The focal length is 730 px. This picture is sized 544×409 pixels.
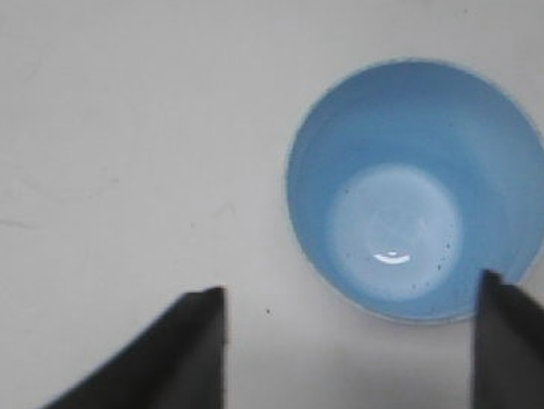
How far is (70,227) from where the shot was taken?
28.8 cm

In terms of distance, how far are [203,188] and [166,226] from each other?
0.020m

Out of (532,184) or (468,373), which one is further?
(468,373)

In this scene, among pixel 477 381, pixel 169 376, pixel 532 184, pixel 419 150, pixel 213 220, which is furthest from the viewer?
pixel 213 220

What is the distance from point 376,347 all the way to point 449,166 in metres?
0.072

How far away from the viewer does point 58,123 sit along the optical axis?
297 millimetres

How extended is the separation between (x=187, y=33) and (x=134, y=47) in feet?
0.071

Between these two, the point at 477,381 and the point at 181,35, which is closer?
the point at 477,381

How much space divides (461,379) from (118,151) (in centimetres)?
15.7

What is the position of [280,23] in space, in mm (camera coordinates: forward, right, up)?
(299, 4, 75)

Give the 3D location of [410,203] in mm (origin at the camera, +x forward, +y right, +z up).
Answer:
(281, 54, 0)

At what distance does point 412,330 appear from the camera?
0.272m

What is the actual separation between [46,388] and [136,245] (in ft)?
0.191

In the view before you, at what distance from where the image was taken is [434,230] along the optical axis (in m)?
0.277

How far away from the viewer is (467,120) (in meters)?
0.227

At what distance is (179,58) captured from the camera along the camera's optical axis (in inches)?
11.77

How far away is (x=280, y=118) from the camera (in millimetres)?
292

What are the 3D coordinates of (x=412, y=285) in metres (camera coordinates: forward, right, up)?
(0.274, 0.053, -0.031)

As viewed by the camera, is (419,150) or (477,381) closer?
(477,381)

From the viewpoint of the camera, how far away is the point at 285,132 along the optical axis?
0.291 meters

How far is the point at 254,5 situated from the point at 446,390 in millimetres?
170

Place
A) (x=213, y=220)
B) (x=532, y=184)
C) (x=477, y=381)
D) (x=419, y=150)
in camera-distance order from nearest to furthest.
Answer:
1. (x=477, y=381)
2. (x=532, y=184)
3. (x=419, y=150)
4. (x=213, y=220)

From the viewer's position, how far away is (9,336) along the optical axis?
11.06 inches
